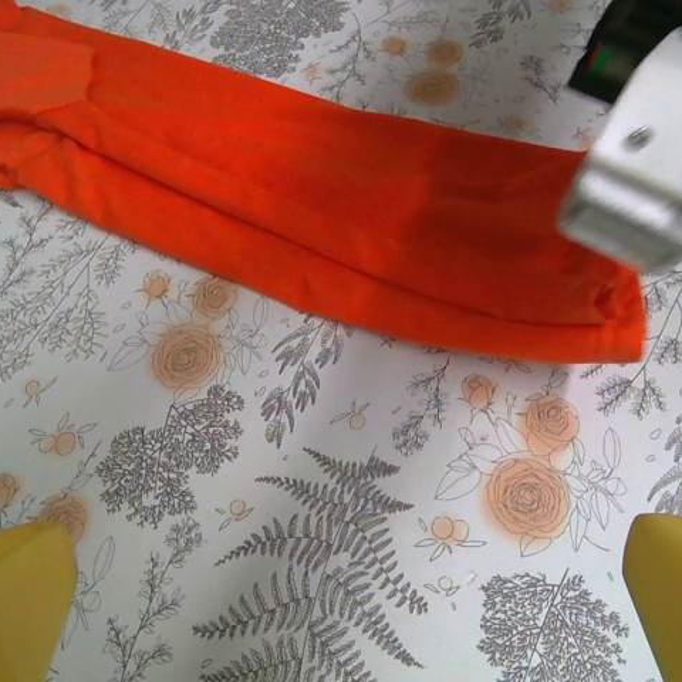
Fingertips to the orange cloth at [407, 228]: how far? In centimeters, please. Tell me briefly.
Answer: The orange cloth at [407, 228] sits 25.4 centimetres from the gripper's fingertips.
